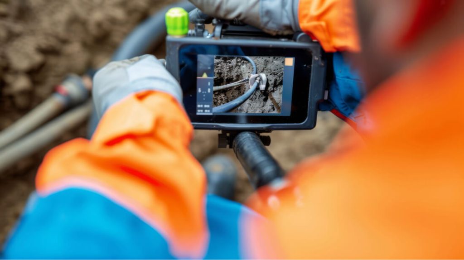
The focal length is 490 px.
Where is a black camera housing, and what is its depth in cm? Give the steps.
Pixel: (251, 47)
Endpoints: (166, 58), (325, 89)
Size in pixels = √((325 - 166)² + (89 - 58)²) = 162 px
True size ≈ 23.3 cm
Depth = focal length · true size / size in pixels = 490 · 23.3 / 162 = 70.5 cm
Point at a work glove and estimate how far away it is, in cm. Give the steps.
Pixel: (132, 81)
Endpoints: (92, 90), (170, 74)
Size in pixels = √((170 - 92)² + (90 - 74)²) = 80 px
True size ≈ 9.7 cm
Depth = focal length · true size / size in pixels = 490 · 9.7 / 80 = 59.4 cm
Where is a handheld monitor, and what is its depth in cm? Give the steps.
Pixel: (248, 82)
Endpoints: (167, 68), (323, 90)
Size in pixels = √((323 - 167)² + (90 - 68)²) = 158 px
True size ≈ 22.9 cm
Depth = focal length · true size / size in pixels = 490 · 22.9 / 158 = 71.0 cm
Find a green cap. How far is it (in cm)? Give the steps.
Pixel: (177, 21)
Endpoints: (176, 7), (177, 36)
Size in pixels = √((177 - 176)² + (36 - 7)²) = 29 px
True size ≈ 3.9 cm
Depth = focal length · true size / size in pixels = 490 · 3.9 / 29 = 65.9 cm
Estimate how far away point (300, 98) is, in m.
0.727
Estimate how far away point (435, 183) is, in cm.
44.1
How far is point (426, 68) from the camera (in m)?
0.435
